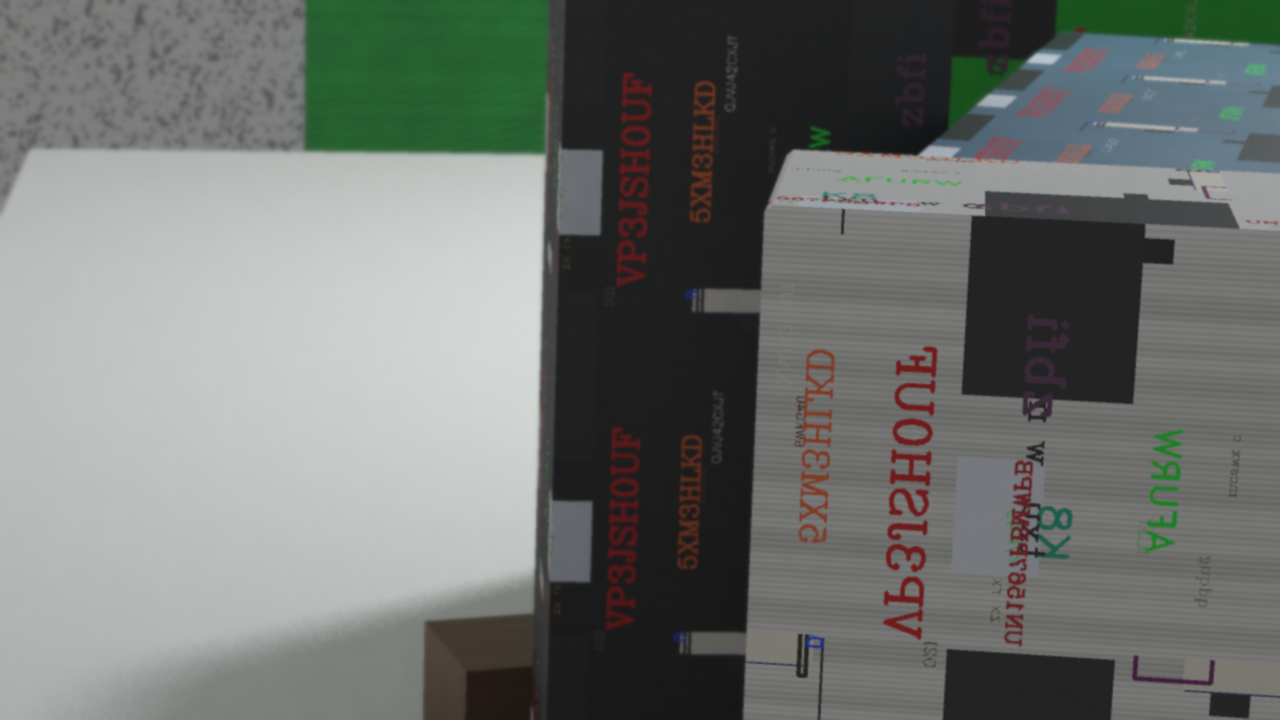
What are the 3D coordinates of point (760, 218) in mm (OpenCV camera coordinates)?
(21, -25, 537)

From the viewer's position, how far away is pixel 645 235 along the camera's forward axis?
53.7 cm

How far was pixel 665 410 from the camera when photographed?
0.544m

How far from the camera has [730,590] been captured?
0.553 meters

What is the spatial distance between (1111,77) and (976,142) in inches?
3.77

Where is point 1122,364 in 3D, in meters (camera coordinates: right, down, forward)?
(0.053, 0.000, 0.332)

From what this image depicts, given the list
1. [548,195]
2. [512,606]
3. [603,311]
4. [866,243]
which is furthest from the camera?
[512,606]

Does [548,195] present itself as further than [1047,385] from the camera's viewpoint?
Yes

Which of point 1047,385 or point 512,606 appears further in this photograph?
point 512,606

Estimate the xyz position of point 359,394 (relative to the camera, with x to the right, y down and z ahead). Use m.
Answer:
(-0.088, 0.011, 0.951)

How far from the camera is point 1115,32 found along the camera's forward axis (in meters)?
0.740

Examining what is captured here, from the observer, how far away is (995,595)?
34.0 centimetres

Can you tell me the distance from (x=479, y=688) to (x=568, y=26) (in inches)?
6.45

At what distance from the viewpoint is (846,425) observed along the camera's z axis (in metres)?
0.337

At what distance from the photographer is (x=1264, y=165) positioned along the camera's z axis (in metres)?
0.496

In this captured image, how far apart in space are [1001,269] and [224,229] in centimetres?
90.3

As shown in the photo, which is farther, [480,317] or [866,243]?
[480,317]

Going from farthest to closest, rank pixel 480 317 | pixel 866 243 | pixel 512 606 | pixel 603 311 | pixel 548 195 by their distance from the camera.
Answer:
pixel 480 317
pixel 512 606
pixel 548 195
pixel 603 311
pixel 866 243

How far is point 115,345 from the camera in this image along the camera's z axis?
1.006 metres

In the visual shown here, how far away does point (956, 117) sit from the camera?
2.460ft

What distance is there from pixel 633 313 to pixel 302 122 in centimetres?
354.9

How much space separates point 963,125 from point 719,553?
0.293 feet

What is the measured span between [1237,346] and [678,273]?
21.6 centimetres
